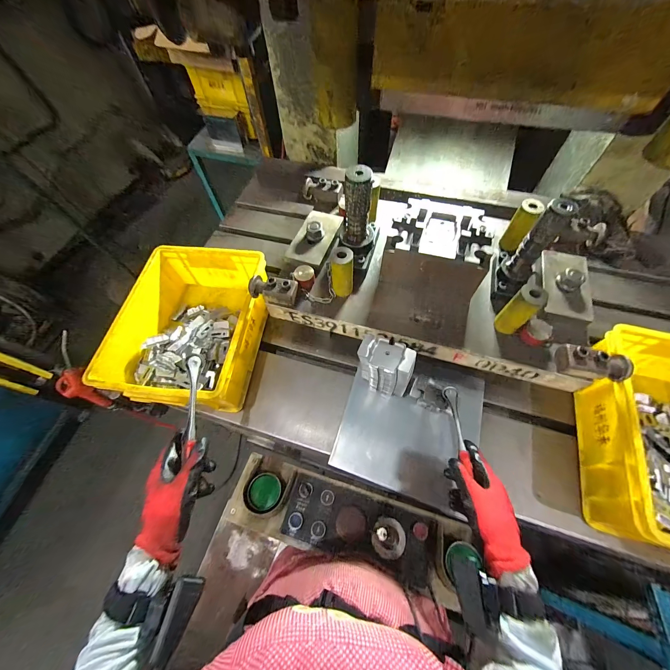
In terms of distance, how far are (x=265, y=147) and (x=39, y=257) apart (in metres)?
1.772

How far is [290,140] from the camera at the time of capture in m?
0.884

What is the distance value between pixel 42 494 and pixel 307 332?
1.822 m

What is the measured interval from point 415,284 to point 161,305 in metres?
0.579

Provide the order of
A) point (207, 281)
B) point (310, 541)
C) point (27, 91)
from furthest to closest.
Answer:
point (27, 91) → point (207, 281) → point (310, 541)

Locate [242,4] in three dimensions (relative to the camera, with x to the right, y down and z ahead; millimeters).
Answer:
(-80, -285, 244)

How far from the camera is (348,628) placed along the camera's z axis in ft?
0.766

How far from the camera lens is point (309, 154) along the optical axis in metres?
0.904

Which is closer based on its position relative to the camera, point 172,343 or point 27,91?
point 172,343

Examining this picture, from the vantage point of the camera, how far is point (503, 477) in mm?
535

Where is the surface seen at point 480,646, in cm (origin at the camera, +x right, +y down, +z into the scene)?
(17.3, 37.0, 33.6)

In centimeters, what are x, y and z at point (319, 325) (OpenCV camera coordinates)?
(-3.1, -2.0, 57.5)

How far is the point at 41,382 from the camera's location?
0.573 meters

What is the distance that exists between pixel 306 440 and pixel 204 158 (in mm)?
1415

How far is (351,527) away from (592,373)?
20.61 inches

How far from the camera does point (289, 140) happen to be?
88.5 cm

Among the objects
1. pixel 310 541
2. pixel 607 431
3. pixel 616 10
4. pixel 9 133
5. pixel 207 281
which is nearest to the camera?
pixel 616 10

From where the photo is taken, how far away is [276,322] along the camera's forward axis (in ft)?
2.268

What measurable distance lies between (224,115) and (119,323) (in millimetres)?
1055

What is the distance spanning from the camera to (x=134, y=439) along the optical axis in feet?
4.751

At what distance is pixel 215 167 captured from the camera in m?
1.380

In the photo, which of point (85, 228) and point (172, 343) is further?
point (85, 228)
